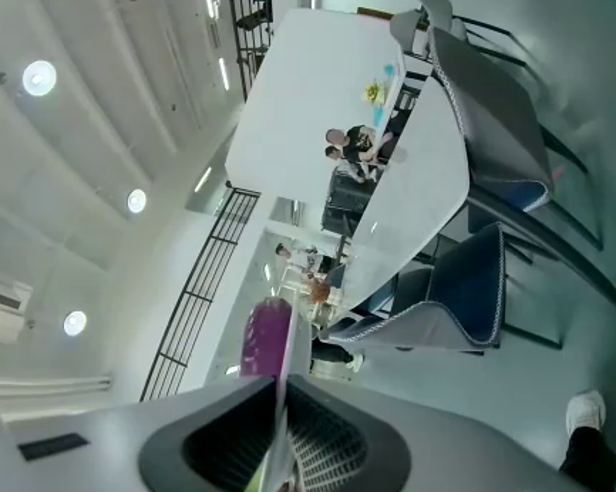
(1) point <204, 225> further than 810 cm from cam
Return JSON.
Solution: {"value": false}
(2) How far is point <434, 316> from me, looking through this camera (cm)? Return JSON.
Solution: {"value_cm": 45.0}
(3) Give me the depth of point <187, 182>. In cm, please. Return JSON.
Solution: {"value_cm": 576.9}
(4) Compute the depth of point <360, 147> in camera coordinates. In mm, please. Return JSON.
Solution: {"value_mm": 2374}
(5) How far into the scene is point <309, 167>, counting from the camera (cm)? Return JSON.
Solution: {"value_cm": 446.4}
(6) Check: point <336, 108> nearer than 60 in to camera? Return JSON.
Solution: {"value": false}
